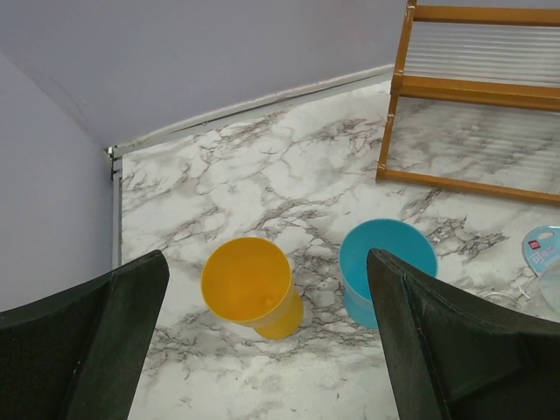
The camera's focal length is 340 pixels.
Which way does the orange cup near (248,284) slide in the picture if it's pulled away from the blue cup near (397,236), right or left? -> left
If the blue cup near (397,236) were removed, would the number of items to the left of the gripper, from the camera's view, go down? -> no
